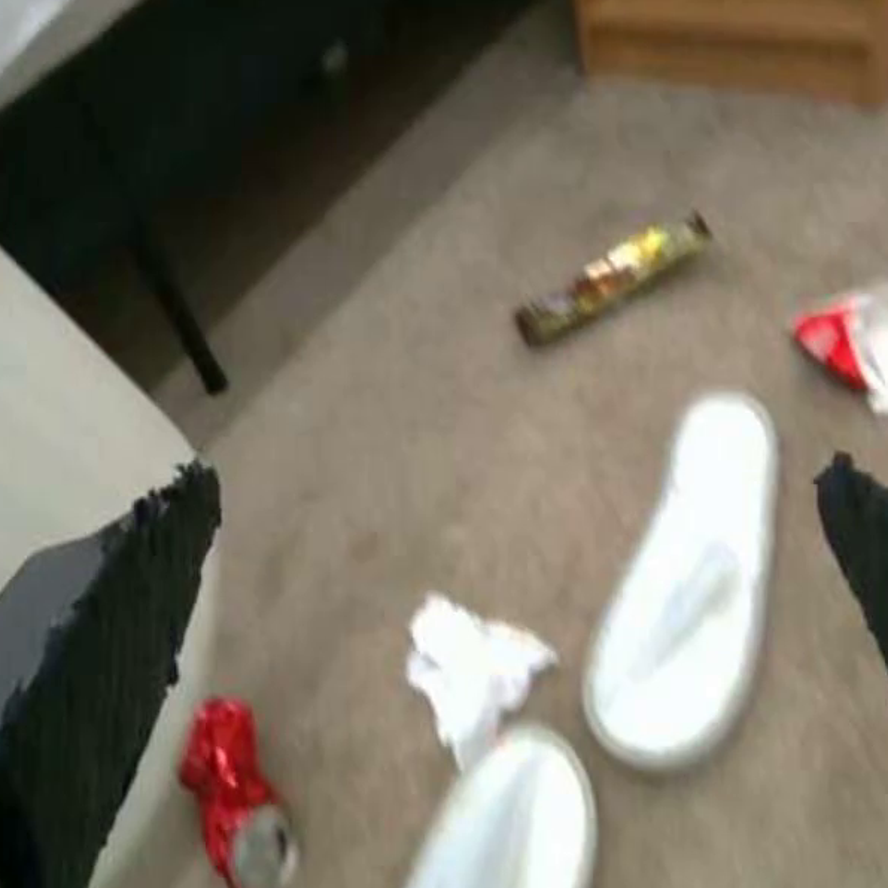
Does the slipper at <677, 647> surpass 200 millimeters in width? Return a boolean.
False
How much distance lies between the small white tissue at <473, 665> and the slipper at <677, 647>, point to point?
About 153 millimeters
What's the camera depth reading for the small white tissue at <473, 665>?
About 557 millimeters
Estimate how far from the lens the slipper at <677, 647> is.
About 496 millimeters
